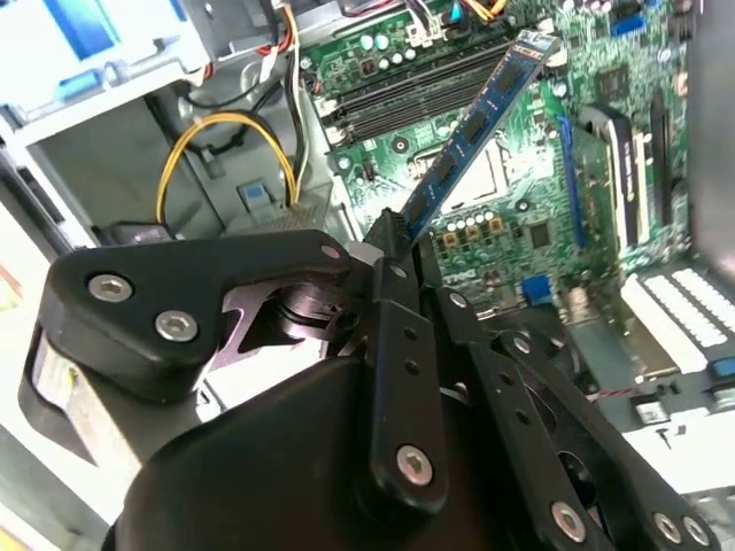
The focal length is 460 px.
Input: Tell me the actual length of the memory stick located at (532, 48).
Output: about 7.2 centimeters
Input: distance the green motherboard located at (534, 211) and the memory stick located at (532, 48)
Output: about 22.9 centimeters
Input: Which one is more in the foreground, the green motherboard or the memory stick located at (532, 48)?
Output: the memory stick
